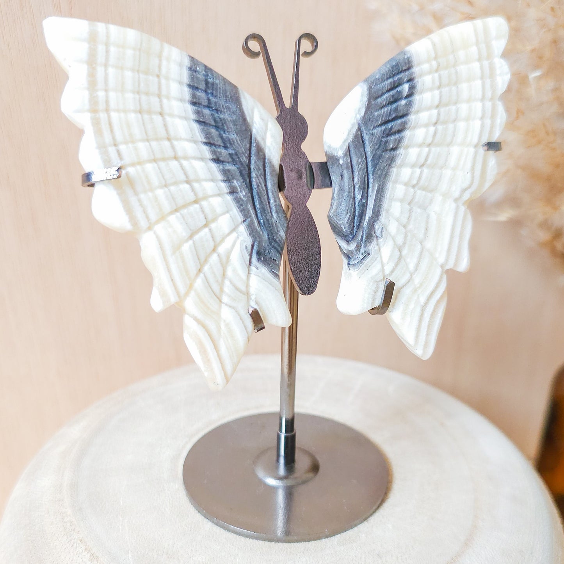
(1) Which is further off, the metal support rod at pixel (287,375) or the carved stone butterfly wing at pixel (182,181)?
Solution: metal support rod
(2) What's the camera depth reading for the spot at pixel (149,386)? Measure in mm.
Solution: 309
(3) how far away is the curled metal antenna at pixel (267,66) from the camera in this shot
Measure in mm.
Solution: 207
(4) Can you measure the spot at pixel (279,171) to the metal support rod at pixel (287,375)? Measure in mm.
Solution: 68
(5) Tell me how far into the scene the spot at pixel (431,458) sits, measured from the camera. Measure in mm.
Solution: 267
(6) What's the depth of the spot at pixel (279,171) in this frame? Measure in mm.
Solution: 209
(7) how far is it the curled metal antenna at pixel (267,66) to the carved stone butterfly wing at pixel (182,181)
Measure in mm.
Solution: 42
